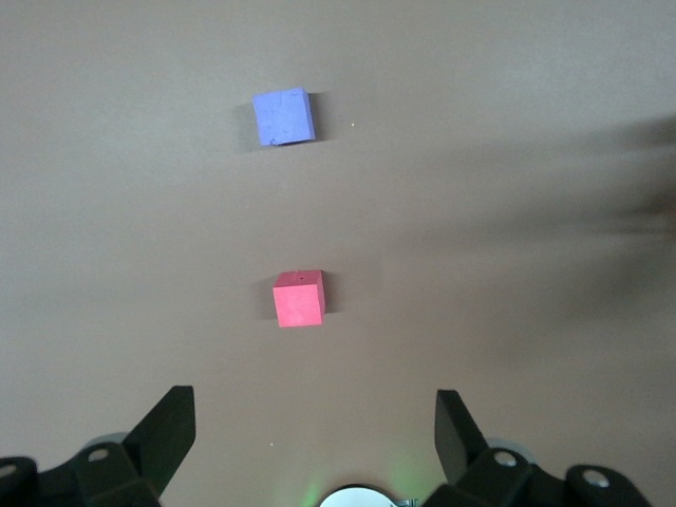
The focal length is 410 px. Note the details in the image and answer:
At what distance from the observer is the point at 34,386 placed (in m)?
0.674

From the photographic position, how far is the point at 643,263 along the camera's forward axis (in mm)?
578

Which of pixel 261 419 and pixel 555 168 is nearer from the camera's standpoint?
pixel 555 168

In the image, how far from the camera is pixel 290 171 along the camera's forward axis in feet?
1.834

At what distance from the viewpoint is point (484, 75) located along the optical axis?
516 millimetres

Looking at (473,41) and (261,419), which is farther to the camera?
(261,419)

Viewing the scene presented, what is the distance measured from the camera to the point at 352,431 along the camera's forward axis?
2.222ft

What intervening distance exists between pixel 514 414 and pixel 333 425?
29.5cm

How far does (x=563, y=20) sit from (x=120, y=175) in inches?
24.01

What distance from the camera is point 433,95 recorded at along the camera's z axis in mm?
525

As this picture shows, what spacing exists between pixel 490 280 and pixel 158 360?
529 millimetres

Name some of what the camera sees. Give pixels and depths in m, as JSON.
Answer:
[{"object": "purple block", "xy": [283, 117], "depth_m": 0.485}, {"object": "red block", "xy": [300, 300], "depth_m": 0.551}]

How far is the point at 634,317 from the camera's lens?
1.975 feet

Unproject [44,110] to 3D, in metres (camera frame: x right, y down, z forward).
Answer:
(-0.399, -0.199, 0.546)

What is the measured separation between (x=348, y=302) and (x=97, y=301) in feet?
1.263

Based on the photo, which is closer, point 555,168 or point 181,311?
point 555,168

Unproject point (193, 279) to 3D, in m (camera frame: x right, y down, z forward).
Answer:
(-0.220, 0.032, 0.609)

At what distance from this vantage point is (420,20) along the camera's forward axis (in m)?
0.501
